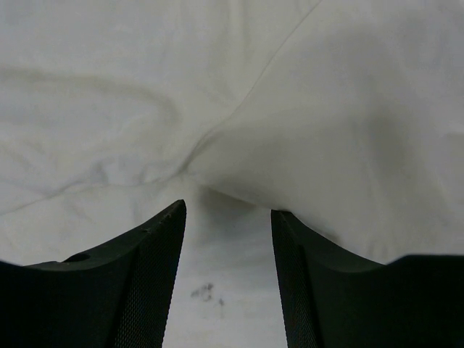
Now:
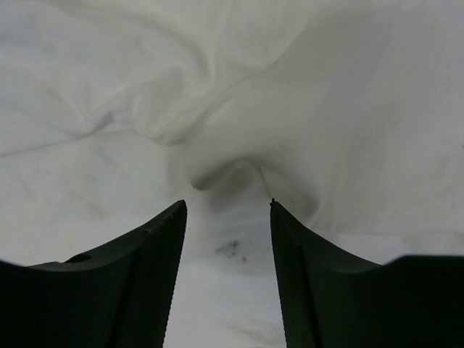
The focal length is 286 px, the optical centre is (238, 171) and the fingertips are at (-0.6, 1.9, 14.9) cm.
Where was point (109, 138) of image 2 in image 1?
[81, 194]
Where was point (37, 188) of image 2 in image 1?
[20, 244]
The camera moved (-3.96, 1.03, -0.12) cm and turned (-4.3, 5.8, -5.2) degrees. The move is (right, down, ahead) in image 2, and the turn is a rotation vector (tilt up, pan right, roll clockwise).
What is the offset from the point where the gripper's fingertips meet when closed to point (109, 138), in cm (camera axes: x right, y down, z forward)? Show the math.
Match in image 1: (81, 194)
Lens distortion: small
Corrected for the turn = (81, 194) rotated by (4.3, -5.8, 5.2) degrees = (41, 157)
Shift in x = 41 - 109 = -68 px
Pixels from centre = 41 - 238 = -197 px
Depth = (focal length * move right - pixels from centre * move ahead) / shift = (286 * (-3.96) - (-197) * (-0.12)) / (-68) = (-1132.56 - 23.64) / (-68) = -1156.2 / (-68) = 17.0 cm
Right of the camera = (x - centre x) * depth / focal length = (109 - 238) * 17.0 / 286 = -7.7 cm
Down from the camera = (y - centre y) * depth / focal length = (138 - 171) * 17.0 / 286 = -2.0 cm
From the fingertips = (right, down, depth) - fingertips = (-7.7, -2.0, 17.0) - (-0.6, 1.9, 14.9) = (-7.1, -3.9, 2.1) cm
If I closed now, would that point be between the fingertips? no
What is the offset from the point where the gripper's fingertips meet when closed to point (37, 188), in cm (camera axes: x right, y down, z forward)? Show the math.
Match in image 1: (20, 244)
Lens distortion: small
Corrected for the turn = (20, 244) rotated by (4.3, -5.8, 5.2) degrees = (-31, 204)
Shift in x = -31 - 37 = -68 px
Pixels from centre = -31 - 238 = -269 px
Depth = (focal length * move right - pixels from centre * move ahead) / shift = (286 * (-3.96) - (-269) * (-0.12)) / (-68) = (-1132.56 - 32.28) / (-68) = -1164.84 / (-68) = 17.1 cm
Right of the camera ~ -12.2 cm
Down from the camera ~ 1.0 cm
From the fingertips = (right, down, depth) - fingertips = (-12.2, 1.0, 17.1) - (-0.6, 1.9, 14.9) = (-11.6, -0.9, 2.2) cm
If I closed now, would that point be between the fingertips? no
